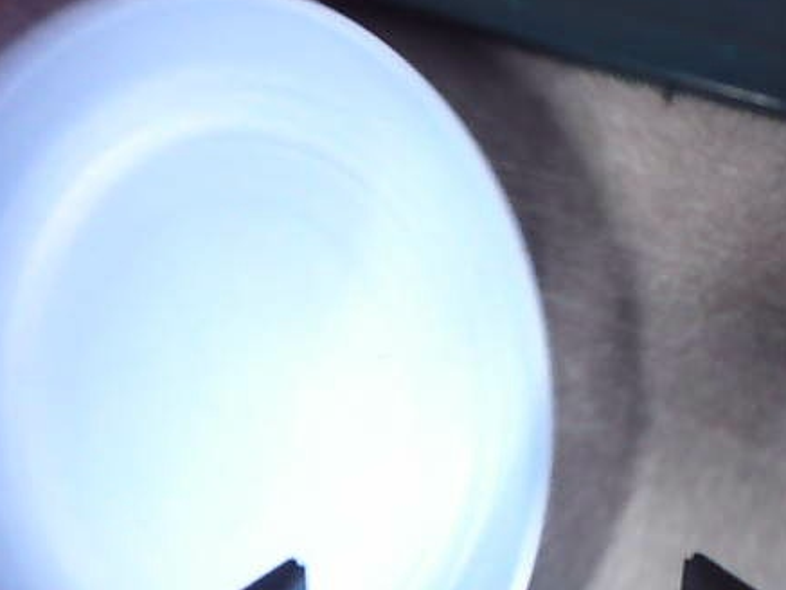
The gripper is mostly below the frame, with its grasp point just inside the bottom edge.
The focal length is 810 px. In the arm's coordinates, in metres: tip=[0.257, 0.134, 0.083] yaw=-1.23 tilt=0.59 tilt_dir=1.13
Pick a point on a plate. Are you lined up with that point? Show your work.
Plate: pixel (223, 317)
Going straight down, the gripper lands at: (606, 534)
Error right in the image ≈ -0.102 m
Error up in the image ≈ 0.050 m
Image right, in the arm's axes = (cos(yaw), sin(yaw)) = (cos(-1.23), sin(-1.23)) = (0.334, -0.942)
Image up, in the arm's axes = (-sin(yaw), cos(yaw)) = (0.942, 0.334)
Move = error right × image right + error up × image up = -0.102 × (0.334, -0.942) + 0.050 × (0.942, 0.334) = (0.013, 0.113) m
New position = tip + move = (0.257, 0.134) + (0.013, 0.113) = (0.270, 0.247) m
Distance to move = √(0.013² + 0.113²) = 0.114 m
Lined up (within 0.02 m)? 0.114 ≥ 0.02, so no
